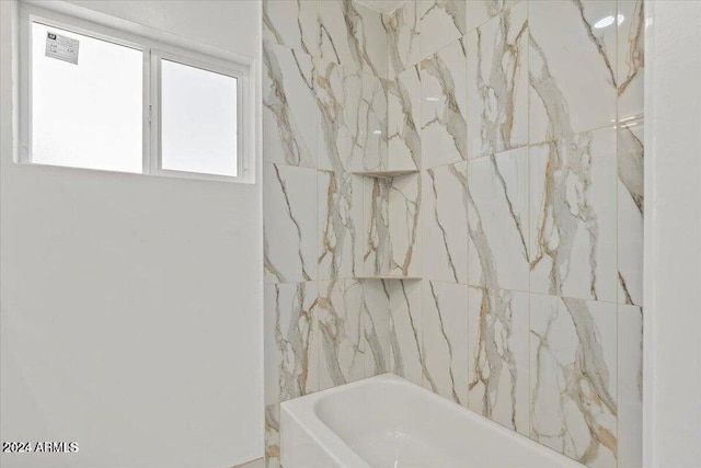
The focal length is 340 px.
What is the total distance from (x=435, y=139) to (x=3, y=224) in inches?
70.8

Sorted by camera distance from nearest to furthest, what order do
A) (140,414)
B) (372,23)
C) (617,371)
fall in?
(617,371) → (140,414) → (372,23)

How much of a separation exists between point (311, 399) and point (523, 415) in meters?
0.96

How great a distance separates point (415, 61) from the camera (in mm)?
1940

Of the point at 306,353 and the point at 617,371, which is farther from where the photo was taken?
the point at 306,353

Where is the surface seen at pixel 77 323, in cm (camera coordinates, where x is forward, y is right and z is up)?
(127, -101, -33)

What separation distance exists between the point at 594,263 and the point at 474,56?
104 cm

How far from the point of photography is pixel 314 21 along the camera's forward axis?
1857 mm

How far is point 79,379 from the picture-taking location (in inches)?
49.9

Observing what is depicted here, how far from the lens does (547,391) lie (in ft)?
4.37

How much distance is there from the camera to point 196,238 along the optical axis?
151 cm

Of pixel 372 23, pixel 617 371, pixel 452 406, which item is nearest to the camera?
pixel 617 371

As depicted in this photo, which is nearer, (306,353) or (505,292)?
(505,292)

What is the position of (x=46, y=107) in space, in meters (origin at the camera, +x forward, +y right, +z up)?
(1.31, -1.16, 0.48)

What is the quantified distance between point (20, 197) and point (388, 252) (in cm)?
166

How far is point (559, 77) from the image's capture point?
1.29m

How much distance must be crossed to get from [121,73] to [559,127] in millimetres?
1778

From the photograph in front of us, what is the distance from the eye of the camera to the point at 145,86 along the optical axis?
1487 mm

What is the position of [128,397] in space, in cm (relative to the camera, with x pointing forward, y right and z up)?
(135, -87, -64)

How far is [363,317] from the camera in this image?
2002 millimetres

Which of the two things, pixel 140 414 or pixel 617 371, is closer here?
pixel 617 371

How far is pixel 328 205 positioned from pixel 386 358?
1.00m

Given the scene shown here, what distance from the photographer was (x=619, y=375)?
1.13 m
